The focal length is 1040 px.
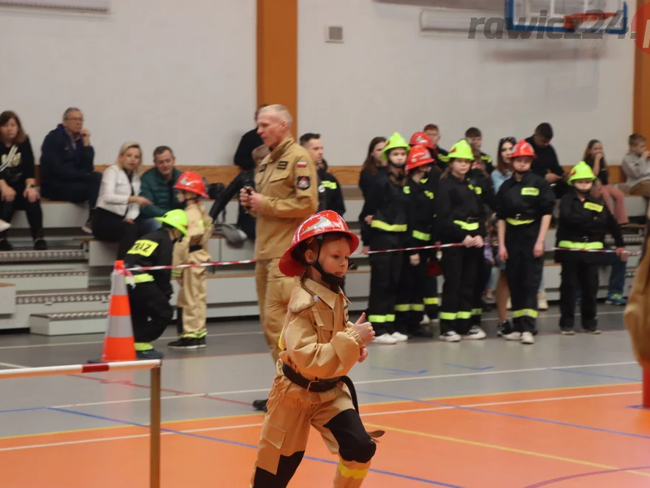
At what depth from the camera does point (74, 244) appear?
47.2 ft

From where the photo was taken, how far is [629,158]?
753 inches

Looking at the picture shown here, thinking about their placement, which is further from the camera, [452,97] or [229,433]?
[452,97]

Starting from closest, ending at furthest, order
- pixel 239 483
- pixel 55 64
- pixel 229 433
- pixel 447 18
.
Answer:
pixel 239 483 → pixel 229 433 → pixel 55 64 → pixel 447 18

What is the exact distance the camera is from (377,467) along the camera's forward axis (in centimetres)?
636

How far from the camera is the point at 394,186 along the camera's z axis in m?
12.0

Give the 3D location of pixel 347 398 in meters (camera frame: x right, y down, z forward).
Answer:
(0.10, 0.70, 4.76)

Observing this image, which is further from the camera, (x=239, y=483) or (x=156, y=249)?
(x=156, y=249)

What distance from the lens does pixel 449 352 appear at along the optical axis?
11.4 metres

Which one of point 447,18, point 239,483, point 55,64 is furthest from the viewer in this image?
point 447,18

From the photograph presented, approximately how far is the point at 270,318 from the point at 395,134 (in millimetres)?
5115

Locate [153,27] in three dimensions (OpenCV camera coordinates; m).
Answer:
(-2.64, -3.34, 16.05)

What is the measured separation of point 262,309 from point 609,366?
14.6 feet

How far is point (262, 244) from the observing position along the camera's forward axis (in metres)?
7.67

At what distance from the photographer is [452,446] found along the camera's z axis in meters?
6.91

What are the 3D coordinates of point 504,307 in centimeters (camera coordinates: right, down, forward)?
(220, 78, 1277)

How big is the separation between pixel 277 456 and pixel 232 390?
450 centimetres

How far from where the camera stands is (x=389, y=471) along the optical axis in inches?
246

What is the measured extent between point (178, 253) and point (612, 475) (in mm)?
6335

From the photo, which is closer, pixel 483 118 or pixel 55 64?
pixel 55 64

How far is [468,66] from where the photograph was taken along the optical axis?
61.7 ft

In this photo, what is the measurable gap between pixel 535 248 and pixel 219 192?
4940mm

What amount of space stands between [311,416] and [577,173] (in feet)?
28.6
